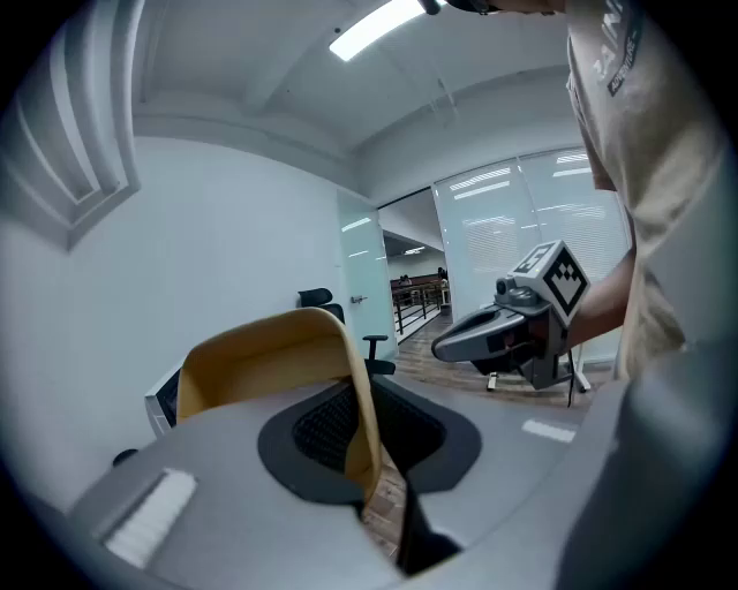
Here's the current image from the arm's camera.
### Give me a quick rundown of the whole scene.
It's a wide fisheye view inside a bright office with white walls, frosted glass panels and an open doorway. A person in a beige shirt stands on the right holding a gray device with a marker cube, and a yellow-brown open container is close to the camera. Part of a black office chair shows near the door.

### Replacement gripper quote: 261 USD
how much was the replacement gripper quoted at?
261 USD

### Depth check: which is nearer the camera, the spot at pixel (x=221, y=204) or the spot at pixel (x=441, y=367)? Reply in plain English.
The closer one is the spot at pixel (x=221, y=204).

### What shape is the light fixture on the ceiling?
It's a long, straight-sided rectangle.

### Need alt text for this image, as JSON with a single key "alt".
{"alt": "Fisheye view of a white-walled office with a person holding a gray handheld gripper that has a black-and-white marker cube on it"}

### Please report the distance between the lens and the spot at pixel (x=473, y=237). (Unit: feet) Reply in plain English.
Approximately 6.2 feet.

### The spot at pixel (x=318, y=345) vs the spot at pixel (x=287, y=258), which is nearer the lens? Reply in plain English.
Should be the spot at pixel (x=318, y=345).

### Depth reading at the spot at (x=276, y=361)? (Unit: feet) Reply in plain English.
Close to 0.4 feet.

